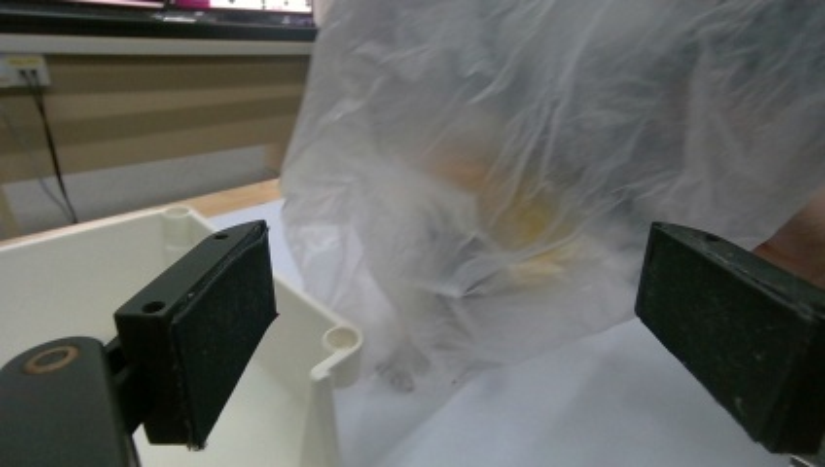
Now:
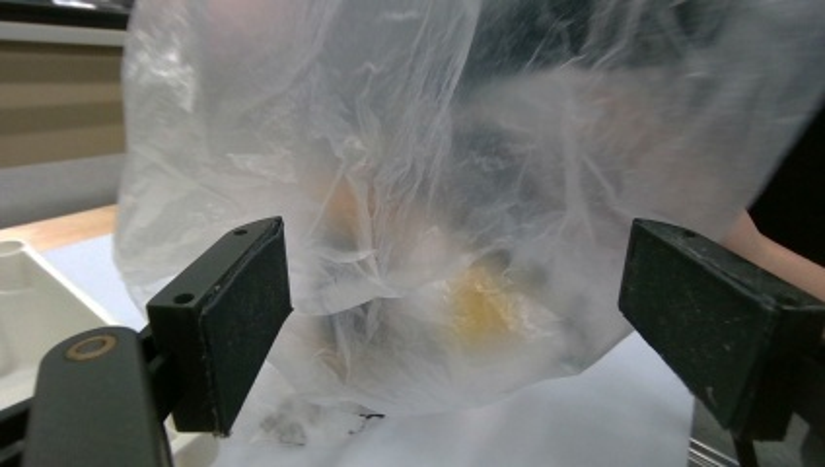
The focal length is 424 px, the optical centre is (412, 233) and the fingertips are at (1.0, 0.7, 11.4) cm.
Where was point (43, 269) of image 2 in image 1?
[205, 230]
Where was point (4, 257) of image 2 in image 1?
[175, 219]
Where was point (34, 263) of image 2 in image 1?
[198, 225]
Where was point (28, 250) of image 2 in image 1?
[193, 214]
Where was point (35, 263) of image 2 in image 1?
[199, 225]
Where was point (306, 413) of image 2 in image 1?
[413, 364]
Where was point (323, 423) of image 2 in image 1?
[431, 373]
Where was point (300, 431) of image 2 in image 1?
[409, 377]
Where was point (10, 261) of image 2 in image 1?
[180, 222]
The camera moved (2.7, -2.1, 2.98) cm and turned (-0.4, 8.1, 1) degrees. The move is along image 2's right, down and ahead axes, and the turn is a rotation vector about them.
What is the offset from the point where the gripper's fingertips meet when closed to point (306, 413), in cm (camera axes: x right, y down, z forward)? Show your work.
Match in image 1: (413, 364)
Lens distortion: small
Without the rotation = (413, 364) rotated by (0.4, -8.1, -1) degrees = (355, 362)
Parallax in y = 362 - 413 = -51 px
Pixels from centre = 362 - 233 = 129 px
Depth = (focal length * move down - pixels from centre * move ahead) / parallax = (424 * (-2.1) - 129 * 2.98) / (-51) = (-890.4 - 384.42) / (-51) = -1274.82 / (-51) = 25.0 cm
Right of the camera = (x - centre x) * depth / focal length = (306 - 412) * 25.0 / 424 = -6.2 cm
Down from the camera = (y - centre y) * depth / focal length = (413 - 233) * 25.0 / 424 = 10.6 cm
From the fingertips = (right, down, depth) - fingertips = (-6.2, 10.6, 25.0) - (1.0, 0.7, 11.4) = (-7.2, 9.9, 13.6) cm
Between the fingers? no
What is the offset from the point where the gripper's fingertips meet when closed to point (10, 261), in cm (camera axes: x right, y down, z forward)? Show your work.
Match in image 1: (180, 222)
Lens distortion: small
Without the rotation = (180, 222) rotated by (0.4, -8.1, -1) degrees = (95, 223)
Parallax in x = 95 - 10 = 85 px
Pixels from centre = 95 - 412 = -317 px
Depth = (focal length * move right - pixels from centre * move ahead) / parallax = (424 * 2.7 - (-317) * 2.98) / 85 = (1144.8 - (-944.66)) / 85 = 2089.46 / 85 = 24.6 cm
Right of the camera ≈ -23.6 cm
Down from the camera ≈ 1.6 cm
From the fingertips = (right, down, depth) - fingertips = (-23.6, 1.6, 24.6) - (1.0, 0.7, 11.4) = (-24.6, 0.9, 13.2) cm
Between the fingers? no
